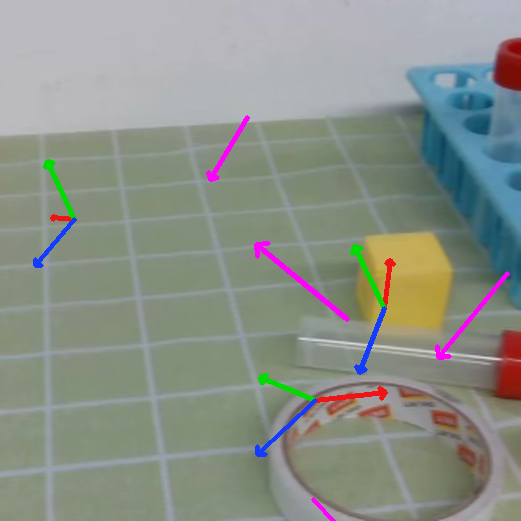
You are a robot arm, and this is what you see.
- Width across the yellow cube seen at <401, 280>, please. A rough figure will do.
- 5 centimetres.
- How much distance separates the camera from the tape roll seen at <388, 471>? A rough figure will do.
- 40 centimetres.
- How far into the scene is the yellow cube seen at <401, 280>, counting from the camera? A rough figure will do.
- 45 centimetres.
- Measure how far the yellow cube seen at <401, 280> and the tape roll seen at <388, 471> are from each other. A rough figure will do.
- 10 centimetres.
